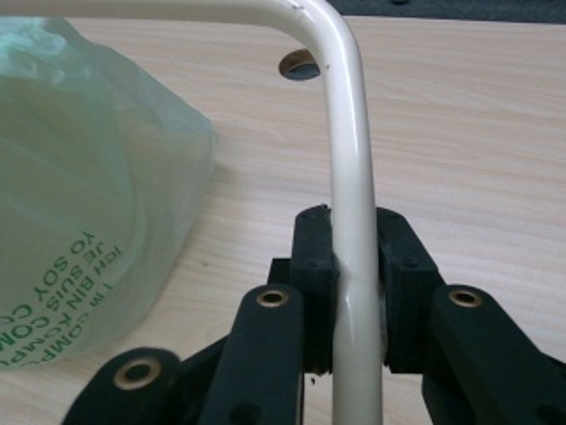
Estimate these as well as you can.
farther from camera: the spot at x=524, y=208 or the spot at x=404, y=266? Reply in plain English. Of the spot at x=524, y=208 and the spot at x=404, y=266, the one farther from the camera is the spot at x=524, y=208.
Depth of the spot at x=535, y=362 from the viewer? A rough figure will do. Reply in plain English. The z-distance from the camera to the spot at x=535, y=362 is 0.05 meters.
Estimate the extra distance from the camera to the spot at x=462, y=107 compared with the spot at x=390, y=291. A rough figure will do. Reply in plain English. The distance from the camera to the spot at x=462, y=107 exceeds that to the spot at x=390, y=291 by 0.22 meters.
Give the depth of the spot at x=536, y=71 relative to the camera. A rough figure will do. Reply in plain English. The distance from the camera to the spot at x=536, y=71 is 0.30 meters.
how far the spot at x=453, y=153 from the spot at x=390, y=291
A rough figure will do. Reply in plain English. The distance from the spot at x=453, y=153 to the spot at x=390, y=291 is 0.23 meters.
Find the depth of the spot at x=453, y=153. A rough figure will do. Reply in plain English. The depth at the spot at x=453, y=153 is 0.27 meters.
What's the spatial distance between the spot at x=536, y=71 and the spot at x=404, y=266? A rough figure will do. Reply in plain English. The real-world distance between the spot at x=536, y=71 and the spot at x=404, y=266 is approximately 0.32 meters.
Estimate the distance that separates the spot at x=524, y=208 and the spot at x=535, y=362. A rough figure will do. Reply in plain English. The straight-line distance between the spot at x=524, y=208 and the spot at x=535, y=362 is 0.22 meters.
